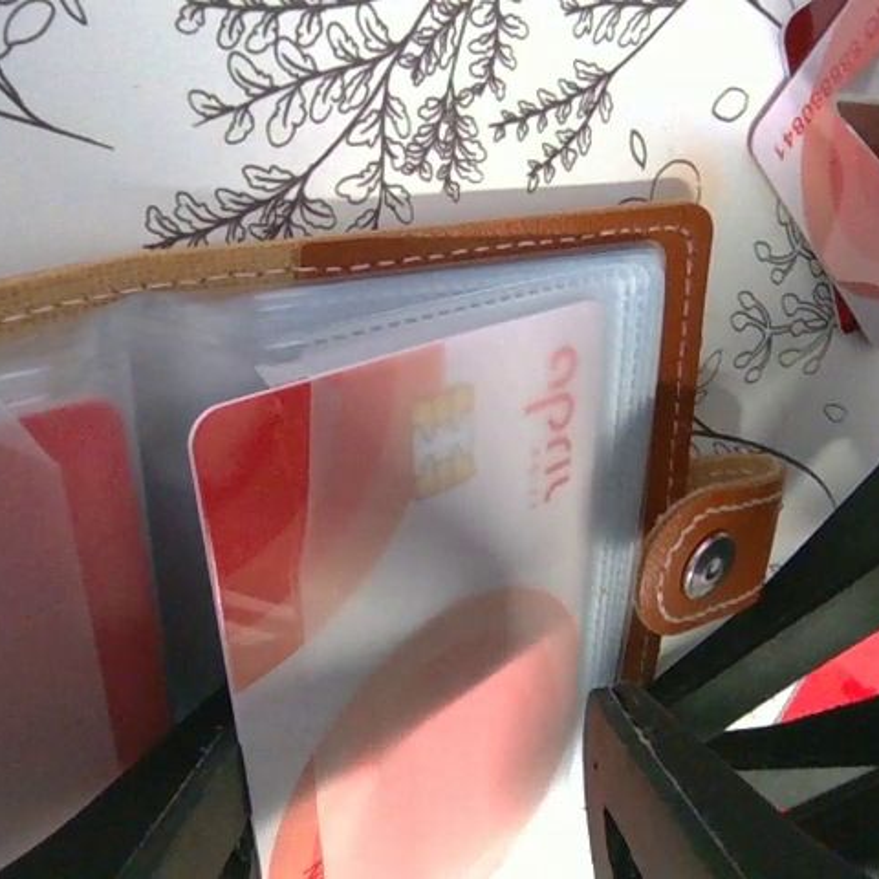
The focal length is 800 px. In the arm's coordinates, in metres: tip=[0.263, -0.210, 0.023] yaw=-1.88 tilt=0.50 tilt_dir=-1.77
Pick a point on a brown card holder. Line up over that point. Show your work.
Brown card holder: at (709, 504)
Spot straight below the gripper: (416, 700)
Gap right in the image ≈ 0.039 m
Gap up in the image ≈ 0.021 m
Image right, in the arm's axes = (cos(yaw), sin(yaw)) = (cos(-1.88), sin(-1.88)) = (-0.304, -0.953)
Image up, in the arm's axes = (-sin(yaw), cos(yaw)) = (0.953, -0.304)
Move = gap right × image right + gap up × image up = 0.039 × (-0.304, -0.953) + 0.021 × (0.953, -0.304) = (0.008, -0.044) m
Goal = tip + move = (0.263, -0.210) + (0.008, -0.044) = (0.271, -0.254) m
Distance to move = √(0.008² + (-0.044)²) = 0.045 m
Lined up before the move (within 0.02 m)? 0.045 ≥ 0.02, so no
